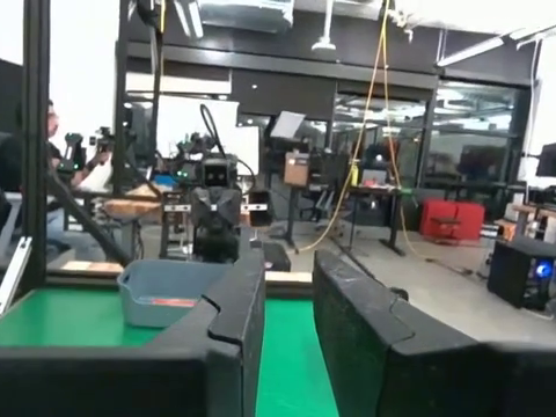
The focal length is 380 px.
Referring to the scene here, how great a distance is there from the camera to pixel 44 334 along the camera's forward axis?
1.863 ft

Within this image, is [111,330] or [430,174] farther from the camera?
[430,174]

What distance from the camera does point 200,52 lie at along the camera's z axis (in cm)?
446.6

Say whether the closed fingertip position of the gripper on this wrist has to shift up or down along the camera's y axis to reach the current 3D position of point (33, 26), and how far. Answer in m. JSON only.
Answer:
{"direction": "up", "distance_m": 0.346}

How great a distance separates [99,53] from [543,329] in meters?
4.529

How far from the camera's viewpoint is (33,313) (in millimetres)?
631

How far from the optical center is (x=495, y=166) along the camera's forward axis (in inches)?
213.34

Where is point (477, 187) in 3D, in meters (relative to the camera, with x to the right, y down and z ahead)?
(2.808, -0.304, 5.423)

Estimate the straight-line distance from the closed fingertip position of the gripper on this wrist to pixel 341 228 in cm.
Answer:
516.8

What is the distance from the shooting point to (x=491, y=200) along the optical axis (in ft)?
18.029

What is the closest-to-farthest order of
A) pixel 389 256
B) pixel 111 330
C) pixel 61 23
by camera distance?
pixel 111 330 → pixel 61 23 → pixel 389 256

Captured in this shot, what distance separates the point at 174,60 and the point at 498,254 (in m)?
4.039

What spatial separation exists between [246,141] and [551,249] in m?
2.755

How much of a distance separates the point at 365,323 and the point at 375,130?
205.51 inches

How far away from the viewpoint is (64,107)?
10.934 feet

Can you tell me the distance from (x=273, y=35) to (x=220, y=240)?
4393 millimetres

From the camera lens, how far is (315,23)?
461.5 cm

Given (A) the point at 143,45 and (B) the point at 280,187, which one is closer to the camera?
(A) the point at 143,45

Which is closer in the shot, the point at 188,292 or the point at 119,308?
the point at 119,308

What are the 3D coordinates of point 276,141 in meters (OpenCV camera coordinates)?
(-0.027, -0.820, 4.639)

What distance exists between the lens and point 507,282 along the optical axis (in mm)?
3329

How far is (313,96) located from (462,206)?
8.367ft

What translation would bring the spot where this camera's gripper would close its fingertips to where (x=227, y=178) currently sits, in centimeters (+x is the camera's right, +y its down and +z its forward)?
(-9.2, -6.9, 53.4)

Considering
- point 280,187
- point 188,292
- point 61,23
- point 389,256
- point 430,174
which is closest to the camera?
point 188,292

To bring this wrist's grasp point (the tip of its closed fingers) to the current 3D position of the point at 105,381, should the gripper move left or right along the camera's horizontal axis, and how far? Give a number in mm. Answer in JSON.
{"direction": "left", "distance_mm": 21}

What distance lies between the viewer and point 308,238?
4794 millimetres

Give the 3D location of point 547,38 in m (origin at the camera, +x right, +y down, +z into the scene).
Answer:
(3.625, -2.288, 5.196)
